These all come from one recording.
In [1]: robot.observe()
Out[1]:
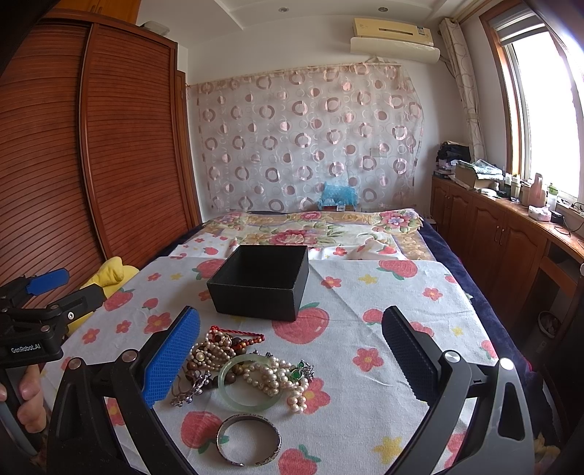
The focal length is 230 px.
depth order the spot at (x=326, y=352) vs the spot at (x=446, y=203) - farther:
The spot at (x=446, y=203)
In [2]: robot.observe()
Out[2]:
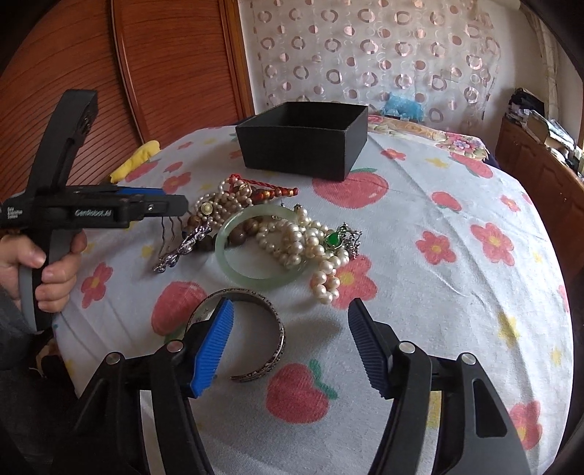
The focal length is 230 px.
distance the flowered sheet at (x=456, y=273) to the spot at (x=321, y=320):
10.8cm
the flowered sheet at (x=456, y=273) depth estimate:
13.4cm
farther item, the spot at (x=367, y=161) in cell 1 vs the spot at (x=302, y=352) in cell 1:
The spot at (x=367, y=161) in cell 1
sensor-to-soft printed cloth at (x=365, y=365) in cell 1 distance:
22.1cm
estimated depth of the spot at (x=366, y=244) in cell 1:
96.0cm
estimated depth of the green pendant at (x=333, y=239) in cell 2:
14.5cm
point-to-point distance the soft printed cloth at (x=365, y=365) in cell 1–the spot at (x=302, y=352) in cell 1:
7.7cm
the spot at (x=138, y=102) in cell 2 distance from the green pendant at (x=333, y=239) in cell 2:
101.2cm
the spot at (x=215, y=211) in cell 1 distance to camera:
241.1cm
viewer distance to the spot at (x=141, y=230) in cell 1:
98.4cm
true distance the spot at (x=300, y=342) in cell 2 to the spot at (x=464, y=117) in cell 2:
221.3cm
